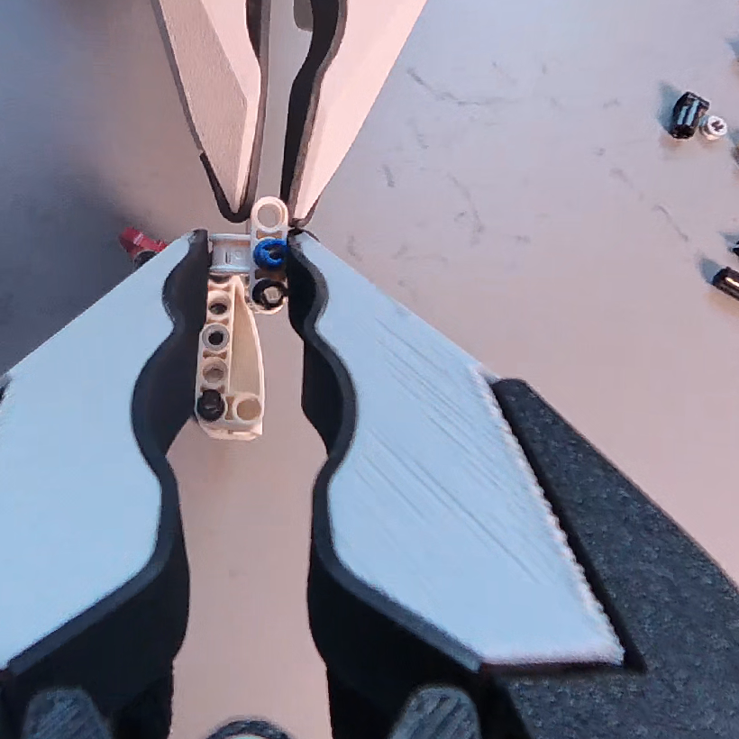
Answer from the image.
**Question:** What is the depth value of the spot at (192, 194)?
Options: 12.7 inches | 7.8 inches
**Answer:** 7.8 inches

**Question:** Camera-to-spot at (478, 59) range?
Options: 6.1 inches | 9.6 inches
**Answer:** 9.6 inches

**Question:** Which is the more distant of the spot at (82, 558) and the spot at (327, 104)?
Options: the spot at (82, 558) | the spot at (327, 104)
**Answer:** the spot at (327, 104)

**Question:** So how far away from us is the spot at (196, 347) in this picture?
Options: 6.1 inches | 8.7 inches
**Answer:** 6.1 inches

